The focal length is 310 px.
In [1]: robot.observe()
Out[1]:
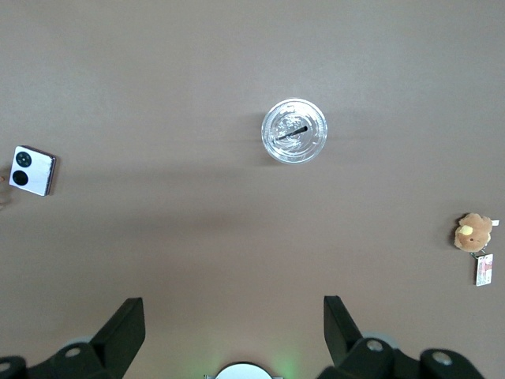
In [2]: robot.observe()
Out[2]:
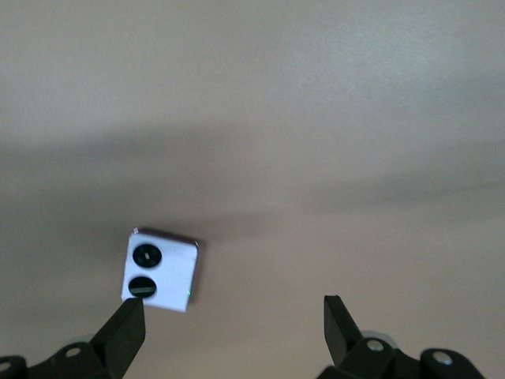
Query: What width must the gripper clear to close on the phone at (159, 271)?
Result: Width-wise, the phone at (159, 271) comes in at 74 millimeters.
